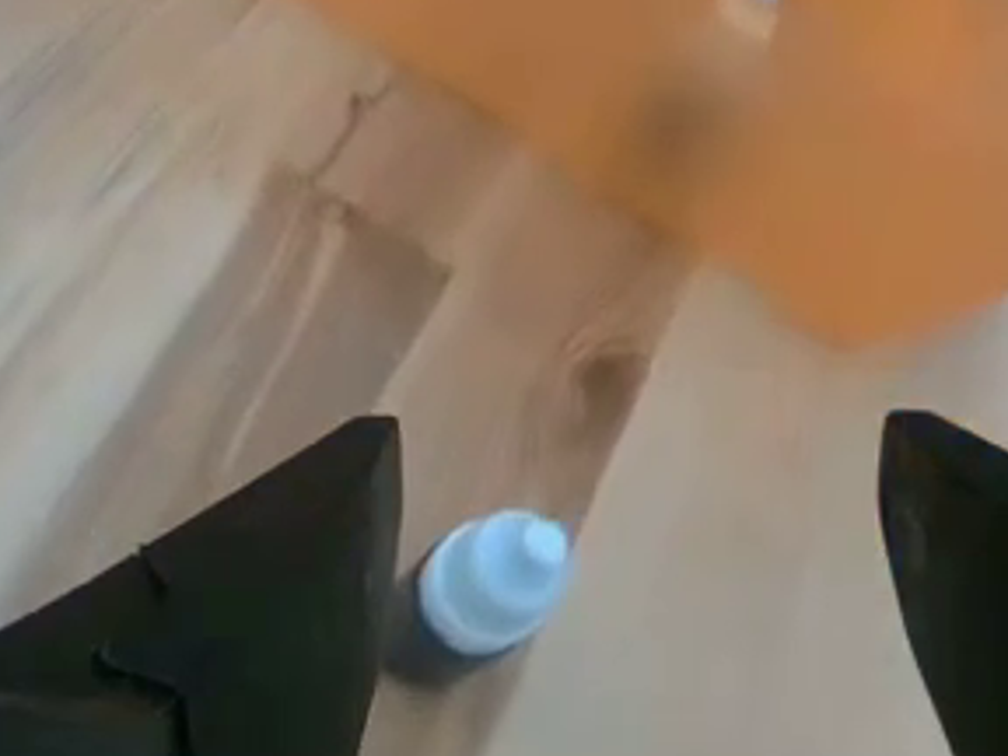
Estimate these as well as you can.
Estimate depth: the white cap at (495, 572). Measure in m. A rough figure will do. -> Approx. 0.15 meters.
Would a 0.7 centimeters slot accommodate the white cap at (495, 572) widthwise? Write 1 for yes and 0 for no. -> 0
